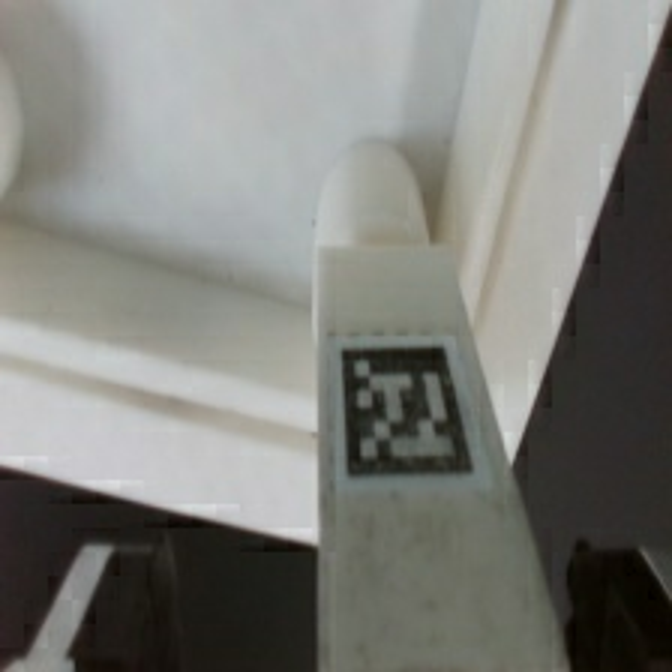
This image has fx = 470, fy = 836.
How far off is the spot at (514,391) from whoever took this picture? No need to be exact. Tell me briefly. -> Close to 0.13 meters.
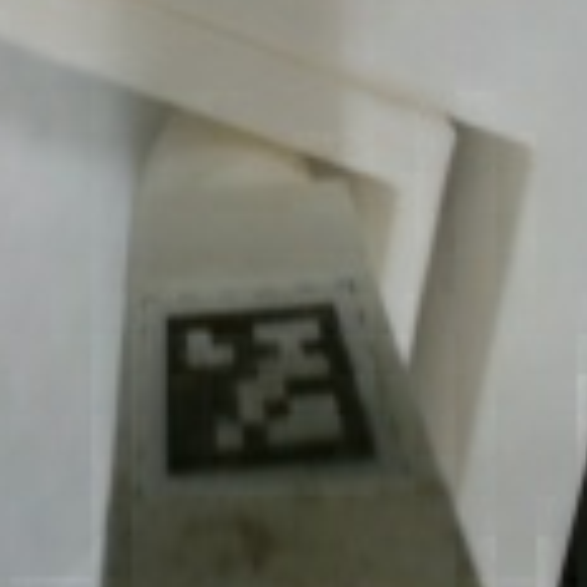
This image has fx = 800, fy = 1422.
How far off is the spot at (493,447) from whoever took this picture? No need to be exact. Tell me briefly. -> Close to 0.14 meters.
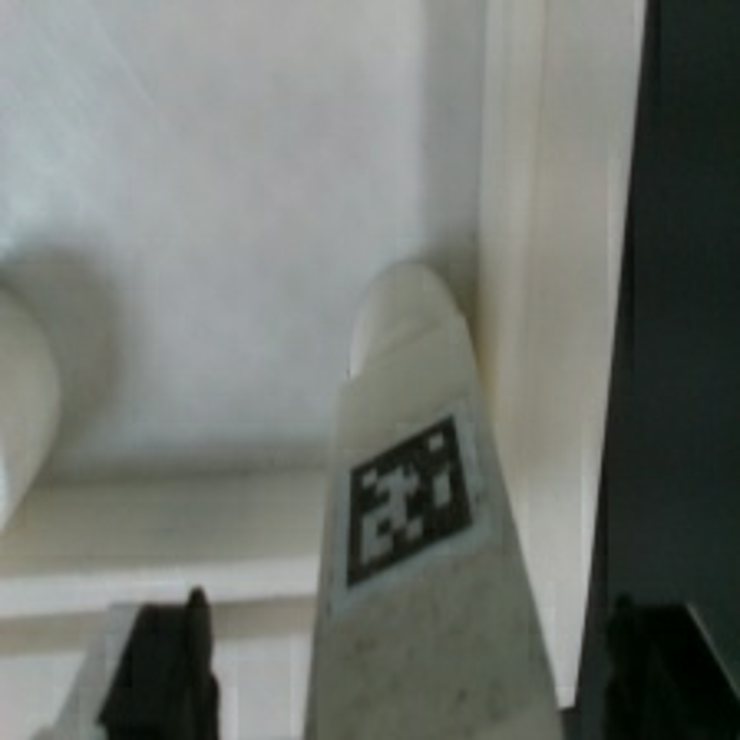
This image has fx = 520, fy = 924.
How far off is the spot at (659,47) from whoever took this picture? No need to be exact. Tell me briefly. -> Close to 0.13 meters.
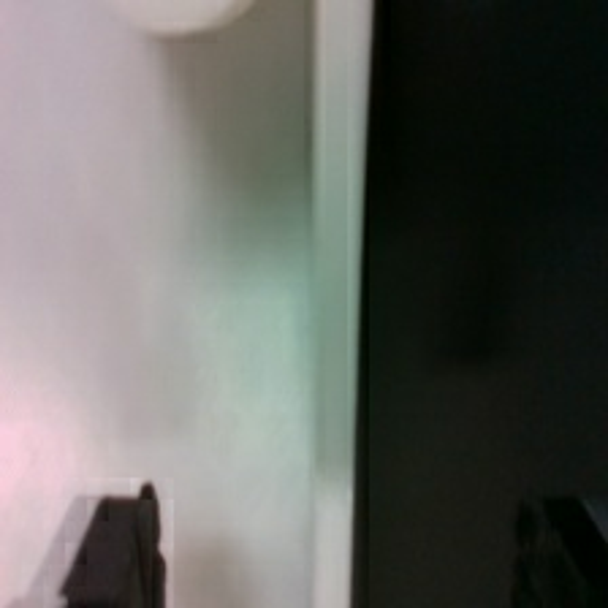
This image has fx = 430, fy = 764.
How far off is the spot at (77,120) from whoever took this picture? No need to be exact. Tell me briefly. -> Close to 0.09 meters.
